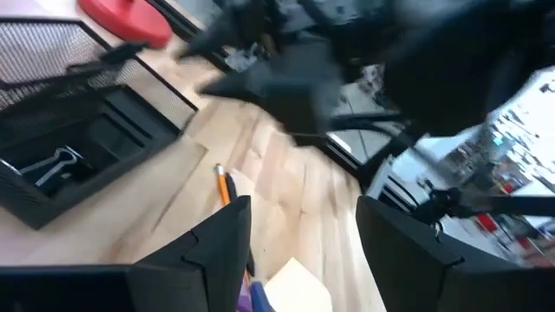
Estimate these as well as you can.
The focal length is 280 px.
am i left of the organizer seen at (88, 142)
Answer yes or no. No
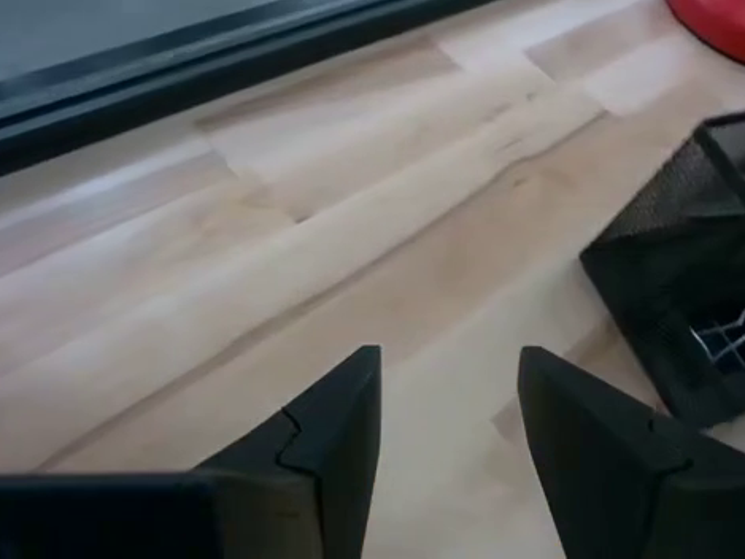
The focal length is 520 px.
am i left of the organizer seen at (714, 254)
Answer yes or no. Yes
